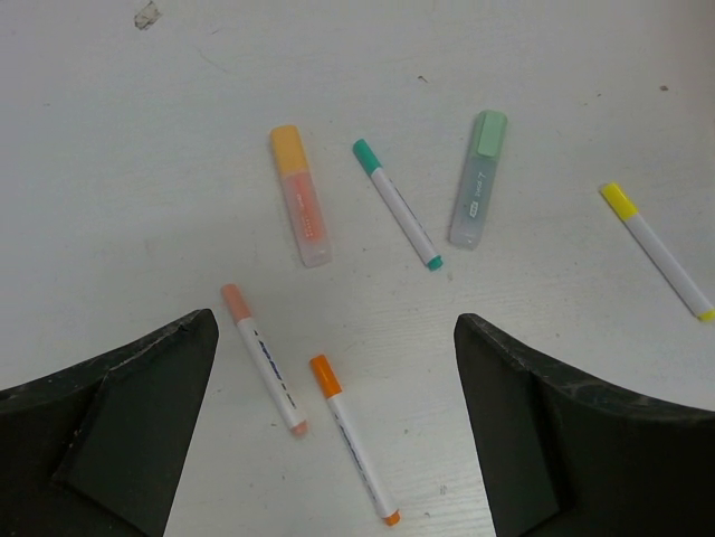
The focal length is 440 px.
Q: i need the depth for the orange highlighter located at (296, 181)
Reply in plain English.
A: About 345 millimeters.
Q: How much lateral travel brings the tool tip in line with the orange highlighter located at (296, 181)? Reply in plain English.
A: 37 millimeters left or so.
